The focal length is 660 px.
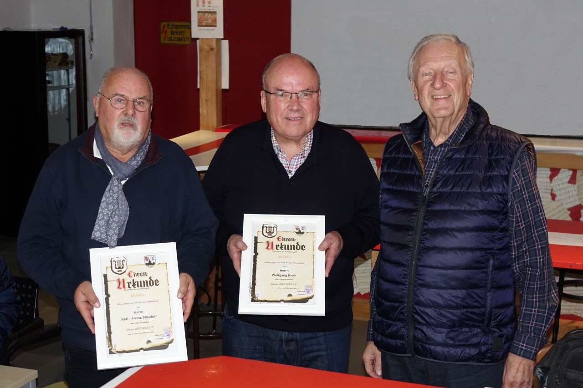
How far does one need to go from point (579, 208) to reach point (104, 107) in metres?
3.77

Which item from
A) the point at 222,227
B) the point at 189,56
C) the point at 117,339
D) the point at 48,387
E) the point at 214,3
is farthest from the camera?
the point at 189,56

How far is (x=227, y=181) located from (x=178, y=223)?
0.89 ft

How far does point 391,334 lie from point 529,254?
534 millimetres

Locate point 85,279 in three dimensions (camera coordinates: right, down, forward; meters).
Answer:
(-0.70, 0.29, 2.25)

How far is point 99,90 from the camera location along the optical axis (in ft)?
7.86

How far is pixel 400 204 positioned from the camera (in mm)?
2273

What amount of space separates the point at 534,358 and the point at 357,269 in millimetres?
3203

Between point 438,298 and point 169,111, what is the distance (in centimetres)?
615

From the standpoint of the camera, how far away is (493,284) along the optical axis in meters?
2.17

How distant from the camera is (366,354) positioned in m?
2.48

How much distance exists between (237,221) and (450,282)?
32.6 inches

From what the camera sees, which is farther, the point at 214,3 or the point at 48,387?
the point at 214,3

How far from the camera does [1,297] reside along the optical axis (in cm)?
246

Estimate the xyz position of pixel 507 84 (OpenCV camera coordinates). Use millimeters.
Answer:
(1804, -910, 5488)

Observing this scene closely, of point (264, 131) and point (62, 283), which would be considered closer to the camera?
point (62, 283)

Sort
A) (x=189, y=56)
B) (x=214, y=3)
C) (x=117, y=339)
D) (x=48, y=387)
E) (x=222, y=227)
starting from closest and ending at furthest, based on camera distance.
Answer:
(x=117, y=339), (x=222, y=227), (x=48, y=387), (x=214, y=3), (x=189, y=56)

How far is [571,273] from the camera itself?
5.00 m

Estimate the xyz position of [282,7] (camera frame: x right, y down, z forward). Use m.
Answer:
(-0.10, -2.02, 7.09)

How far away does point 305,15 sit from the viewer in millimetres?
6039

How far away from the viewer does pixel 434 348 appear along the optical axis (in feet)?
7.18

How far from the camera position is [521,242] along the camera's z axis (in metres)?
2.14

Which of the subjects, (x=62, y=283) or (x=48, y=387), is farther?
(x=48, y=387)
